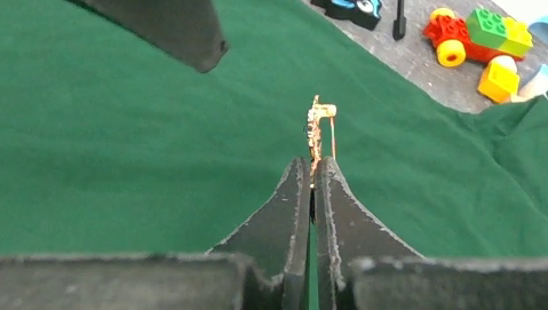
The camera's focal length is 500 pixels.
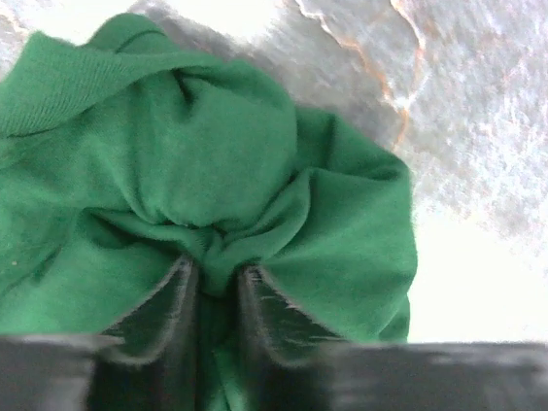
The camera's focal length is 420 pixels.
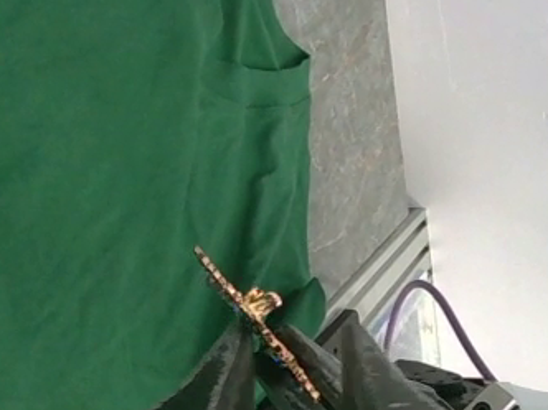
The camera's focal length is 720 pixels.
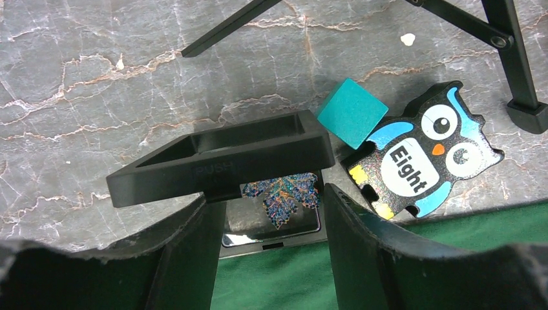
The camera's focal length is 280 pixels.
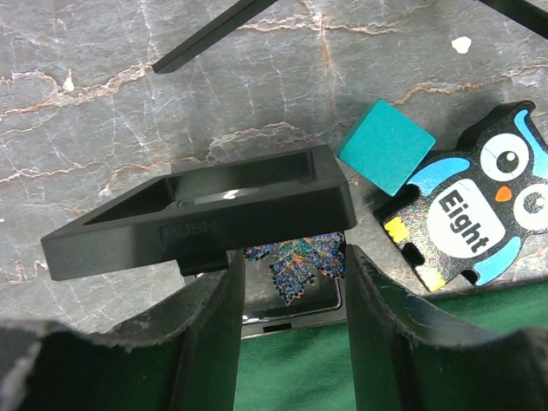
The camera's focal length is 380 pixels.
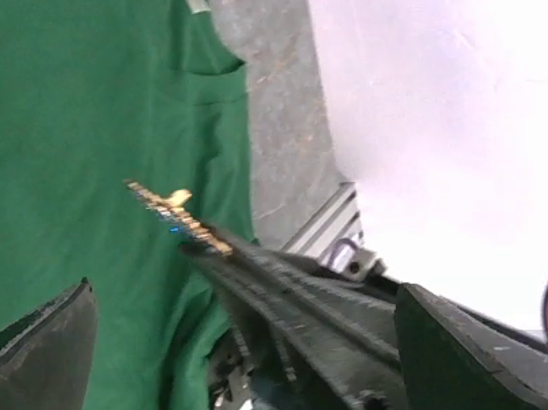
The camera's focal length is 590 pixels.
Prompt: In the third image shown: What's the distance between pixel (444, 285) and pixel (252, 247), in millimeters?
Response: 406 mm

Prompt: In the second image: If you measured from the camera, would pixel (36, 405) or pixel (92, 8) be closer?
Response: pixel (36, 405)

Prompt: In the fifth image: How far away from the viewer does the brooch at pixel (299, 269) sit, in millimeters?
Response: 146 mm

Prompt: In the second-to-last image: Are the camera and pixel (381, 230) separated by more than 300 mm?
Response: no

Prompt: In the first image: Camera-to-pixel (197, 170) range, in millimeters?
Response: 335 mm

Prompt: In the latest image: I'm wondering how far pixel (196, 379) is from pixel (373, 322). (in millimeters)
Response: 267 mm

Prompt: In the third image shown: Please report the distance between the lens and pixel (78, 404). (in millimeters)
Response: 338 mm

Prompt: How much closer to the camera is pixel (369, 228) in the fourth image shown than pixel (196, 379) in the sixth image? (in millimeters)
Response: 340 mm

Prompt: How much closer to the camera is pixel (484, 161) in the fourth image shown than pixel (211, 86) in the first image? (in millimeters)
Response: 239 mm

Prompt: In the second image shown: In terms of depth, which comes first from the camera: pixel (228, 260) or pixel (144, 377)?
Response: pixel (144, 377)

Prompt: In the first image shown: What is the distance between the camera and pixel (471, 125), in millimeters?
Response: 429 mm

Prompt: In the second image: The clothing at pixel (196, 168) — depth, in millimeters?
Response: 121 mm

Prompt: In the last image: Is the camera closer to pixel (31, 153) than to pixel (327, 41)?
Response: yes

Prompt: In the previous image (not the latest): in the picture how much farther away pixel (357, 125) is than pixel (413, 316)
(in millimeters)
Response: 50 mm

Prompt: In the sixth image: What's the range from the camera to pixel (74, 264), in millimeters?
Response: 360 mm

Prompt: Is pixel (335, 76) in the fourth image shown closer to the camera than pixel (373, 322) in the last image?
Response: yes

